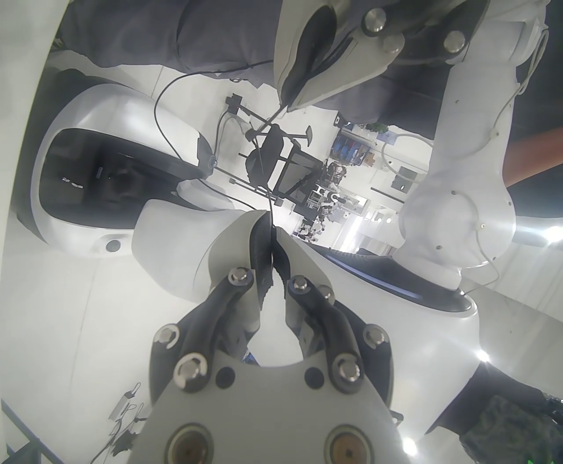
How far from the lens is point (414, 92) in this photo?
35.9 cm

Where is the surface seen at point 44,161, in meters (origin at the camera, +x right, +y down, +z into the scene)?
(-0.612, -0.188, 0.516)

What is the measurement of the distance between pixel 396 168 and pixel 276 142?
350.0 cm

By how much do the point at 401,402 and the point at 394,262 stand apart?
0.176 meters

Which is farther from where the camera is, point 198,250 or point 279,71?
point 198,250

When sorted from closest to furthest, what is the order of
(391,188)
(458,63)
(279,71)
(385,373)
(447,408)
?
1. (385,373)
2. (279,71)
3. (447,408)
4. (458,63)
5. (391,188)

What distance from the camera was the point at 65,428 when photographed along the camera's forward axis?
4.528 feet

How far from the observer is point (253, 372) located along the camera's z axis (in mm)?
60

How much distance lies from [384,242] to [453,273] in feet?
14.263

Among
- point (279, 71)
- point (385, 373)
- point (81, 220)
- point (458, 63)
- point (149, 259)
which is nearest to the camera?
point (385, 373)

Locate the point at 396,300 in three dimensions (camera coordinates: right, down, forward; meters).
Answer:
(0.150, 0.084, 0.253)

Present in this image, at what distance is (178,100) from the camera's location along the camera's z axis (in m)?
1.073

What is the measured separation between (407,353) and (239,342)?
0.237m

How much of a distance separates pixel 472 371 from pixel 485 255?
0.164 m

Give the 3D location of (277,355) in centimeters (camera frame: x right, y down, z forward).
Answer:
(0.5, 17.9, 30.1)

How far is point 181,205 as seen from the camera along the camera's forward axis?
433 millimetres

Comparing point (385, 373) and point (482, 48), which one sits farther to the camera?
point (482, 48)

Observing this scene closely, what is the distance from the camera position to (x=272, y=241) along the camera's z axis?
114 millimetres

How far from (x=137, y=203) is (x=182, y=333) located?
897 millimetres

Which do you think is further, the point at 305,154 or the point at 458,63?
the point at 305,154

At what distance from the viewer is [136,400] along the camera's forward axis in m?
2.126

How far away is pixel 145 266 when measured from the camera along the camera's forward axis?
42.6 cm

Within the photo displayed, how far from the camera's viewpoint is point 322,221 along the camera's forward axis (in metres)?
4.212
